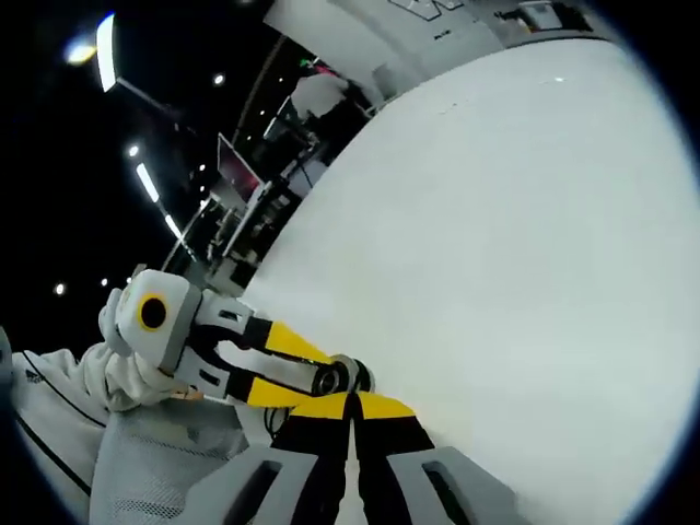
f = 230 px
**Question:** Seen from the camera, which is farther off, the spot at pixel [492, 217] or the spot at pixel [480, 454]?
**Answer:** spot at pixel [492, 217]

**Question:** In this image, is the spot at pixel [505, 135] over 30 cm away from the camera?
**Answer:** no

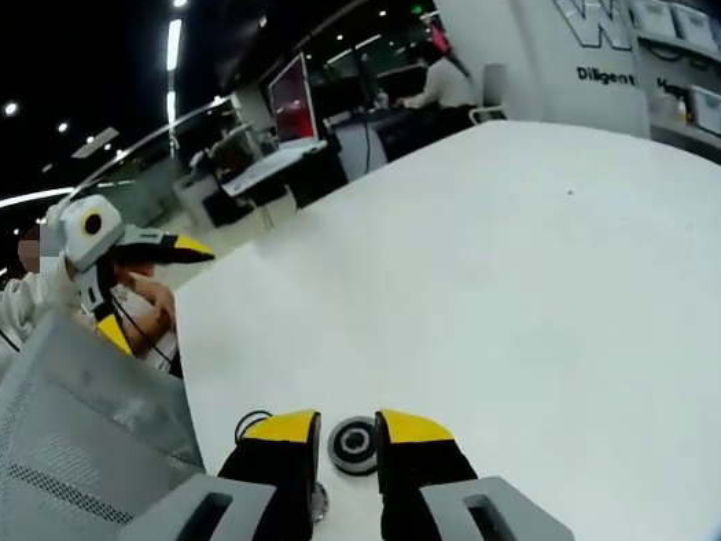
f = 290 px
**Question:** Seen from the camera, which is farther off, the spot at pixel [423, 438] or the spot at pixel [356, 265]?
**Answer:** spot at pixel [356, 265]

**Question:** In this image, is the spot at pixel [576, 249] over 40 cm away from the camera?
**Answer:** no

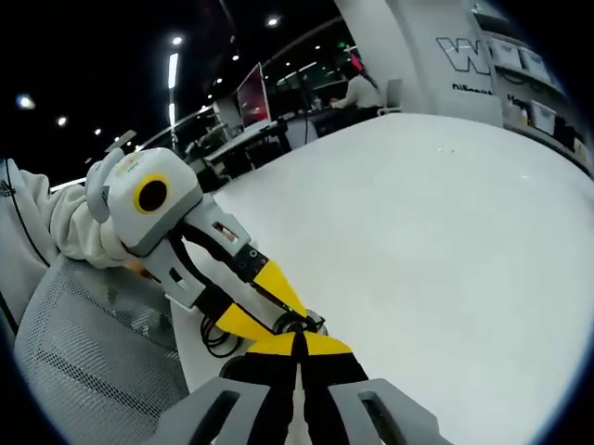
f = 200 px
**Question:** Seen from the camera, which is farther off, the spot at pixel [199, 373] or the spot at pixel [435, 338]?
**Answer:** spot at pixel [199, 373]

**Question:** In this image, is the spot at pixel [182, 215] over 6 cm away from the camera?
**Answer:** yes

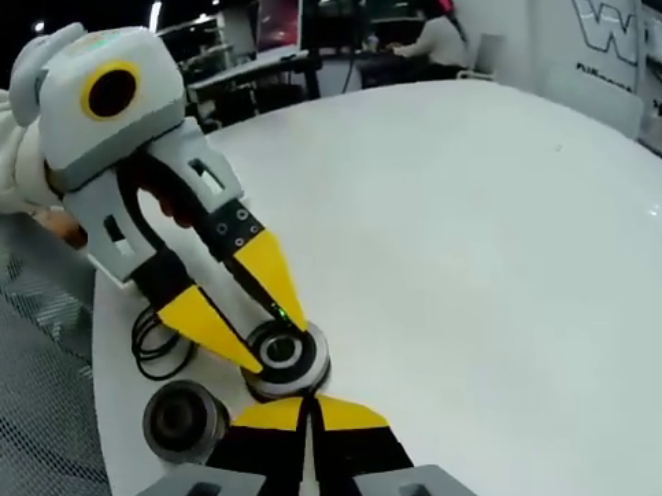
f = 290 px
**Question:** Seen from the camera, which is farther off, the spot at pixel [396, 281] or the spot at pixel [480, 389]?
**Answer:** spot at pixel [396, 281]

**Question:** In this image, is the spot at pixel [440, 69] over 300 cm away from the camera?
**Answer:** no

